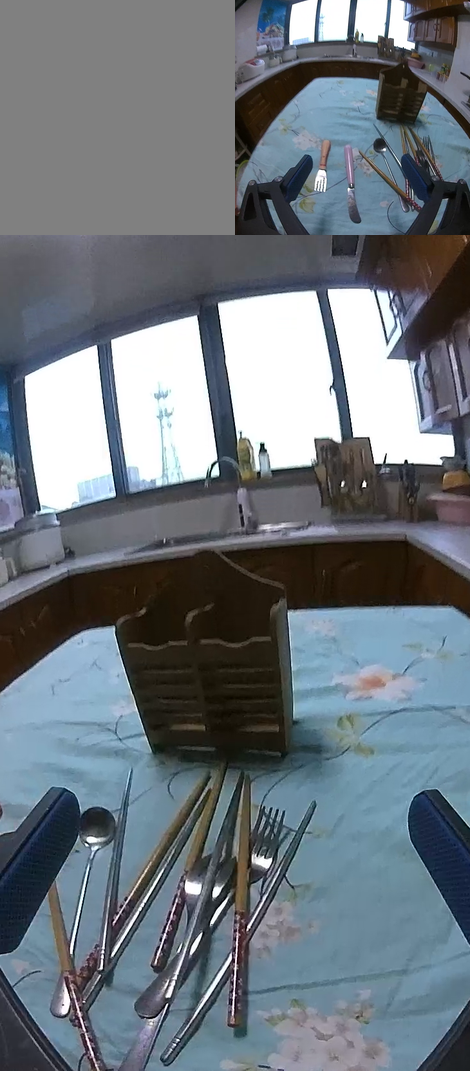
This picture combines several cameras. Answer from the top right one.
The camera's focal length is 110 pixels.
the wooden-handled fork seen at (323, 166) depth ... 0.171 m
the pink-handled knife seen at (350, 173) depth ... 0.160 m
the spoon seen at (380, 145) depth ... 0.214 m
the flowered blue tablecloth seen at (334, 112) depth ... 0.309 m
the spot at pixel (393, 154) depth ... 0.198 m
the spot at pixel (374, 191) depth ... 0.137 m
